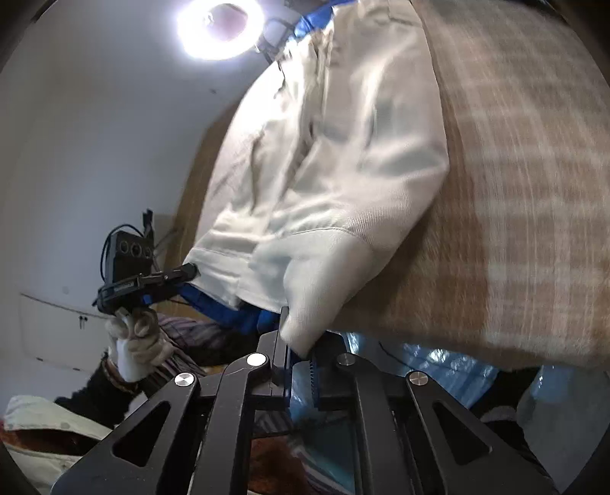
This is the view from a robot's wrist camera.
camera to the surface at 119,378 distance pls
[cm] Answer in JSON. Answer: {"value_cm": 22.7}
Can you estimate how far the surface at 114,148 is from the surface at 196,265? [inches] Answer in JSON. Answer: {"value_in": 95.9}
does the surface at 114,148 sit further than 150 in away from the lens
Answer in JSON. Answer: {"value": false}
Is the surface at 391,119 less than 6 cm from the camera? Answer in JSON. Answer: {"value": false}
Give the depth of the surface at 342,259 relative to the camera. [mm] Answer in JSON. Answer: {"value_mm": 93}
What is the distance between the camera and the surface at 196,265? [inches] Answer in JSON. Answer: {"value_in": 10.3}
